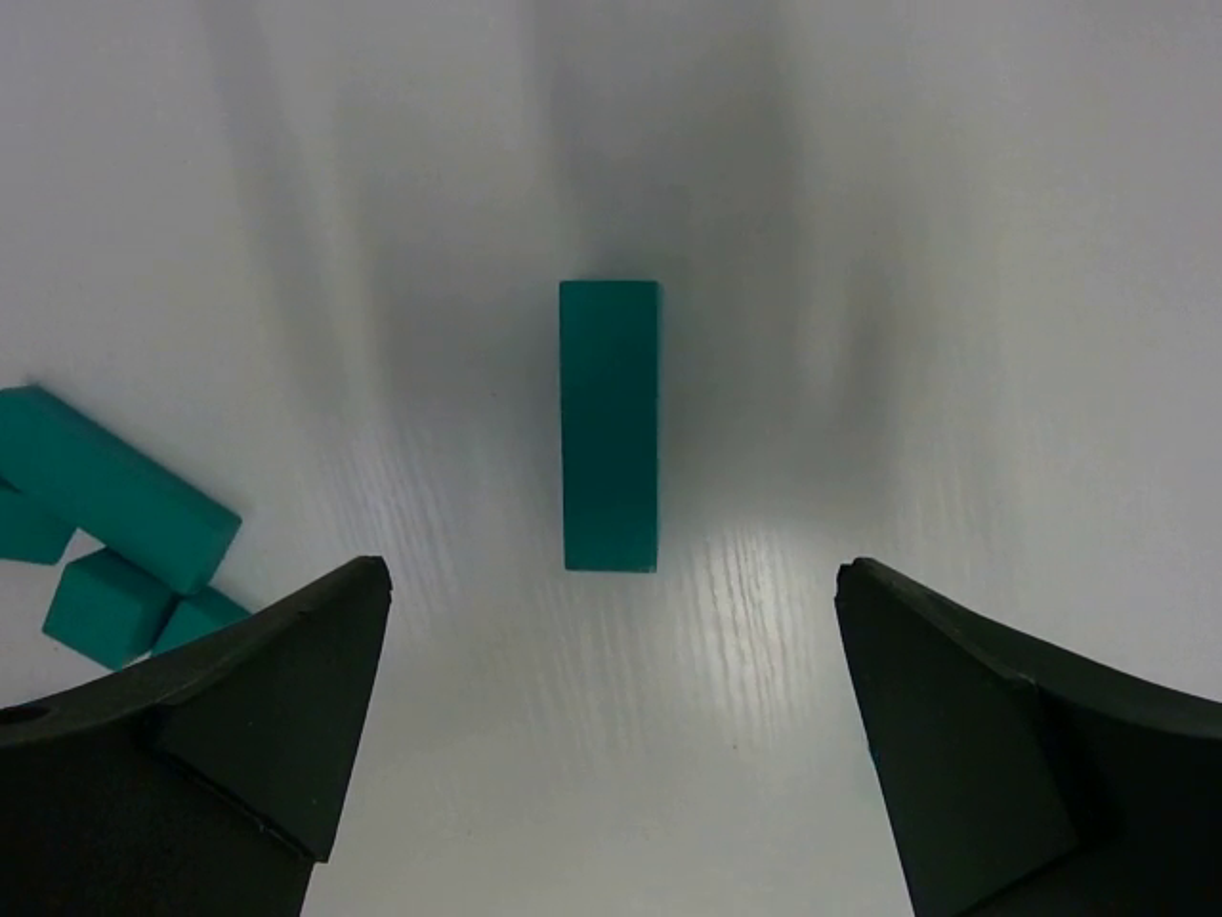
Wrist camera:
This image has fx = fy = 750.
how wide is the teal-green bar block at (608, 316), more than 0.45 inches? Yes.
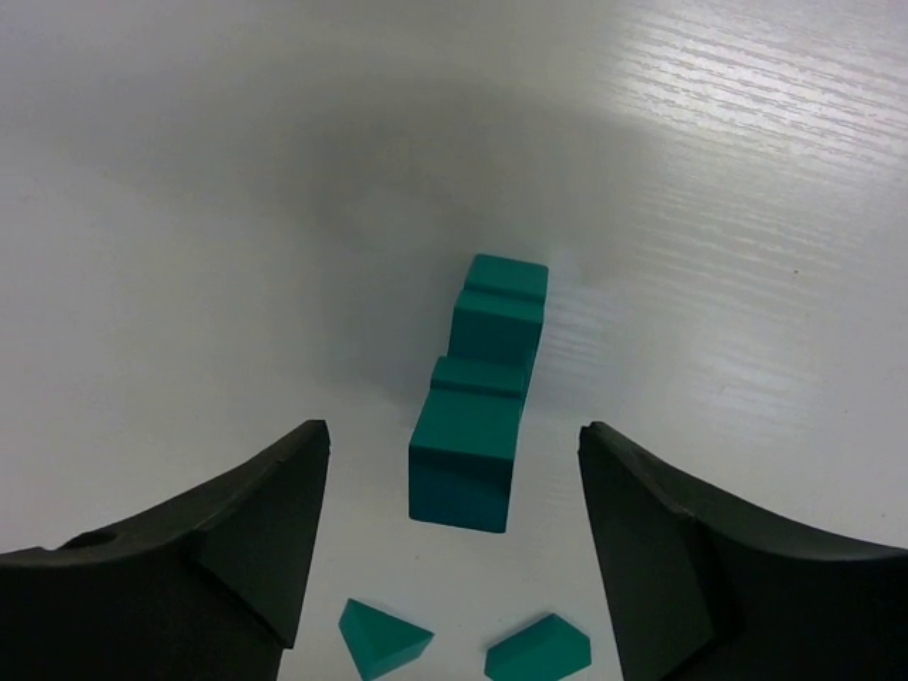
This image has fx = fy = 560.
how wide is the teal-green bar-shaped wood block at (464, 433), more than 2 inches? No.
